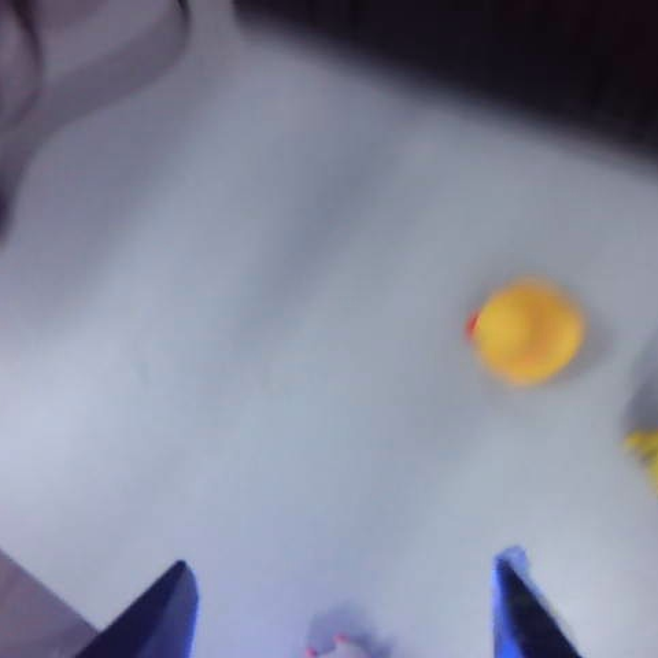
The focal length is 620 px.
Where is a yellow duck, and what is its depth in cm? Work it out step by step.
Position in the image: (528, 331)
Edges: (489, 370), (564, 295)
Size in pixels = √((564 − 489)² + (370 − 295)²) = 106 px
Real size ≈ 5.1 cm
Depth = focal length × real size / size in pixels = 620 × 5.1 / 106 = 29.8 cm
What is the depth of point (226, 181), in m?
0.34
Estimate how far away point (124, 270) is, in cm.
34.2
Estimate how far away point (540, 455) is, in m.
0.31
